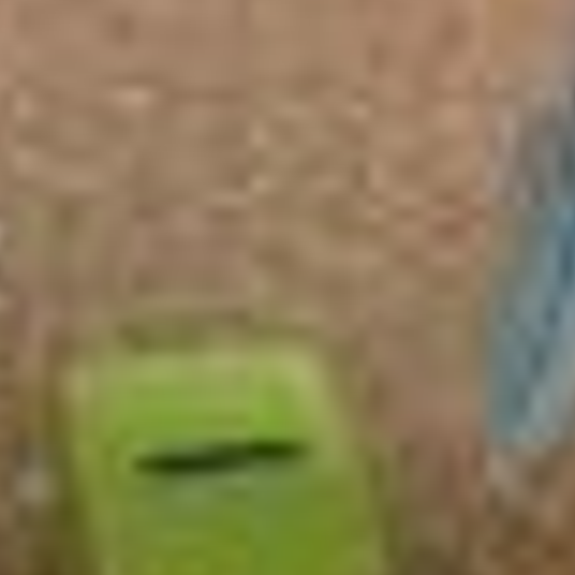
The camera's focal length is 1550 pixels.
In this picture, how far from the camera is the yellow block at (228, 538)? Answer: Roughly 7.1 in.
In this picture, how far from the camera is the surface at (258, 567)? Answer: Roughly 7.0 in.
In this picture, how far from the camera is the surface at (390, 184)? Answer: Roughly 10.6 in.
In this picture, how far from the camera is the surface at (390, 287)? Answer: Roughly 10.0 in.
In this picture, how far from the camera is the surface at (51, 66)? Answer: Roughly 10.8 in.
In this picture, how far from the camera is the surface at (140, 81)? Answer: Roughly 10.9 in.
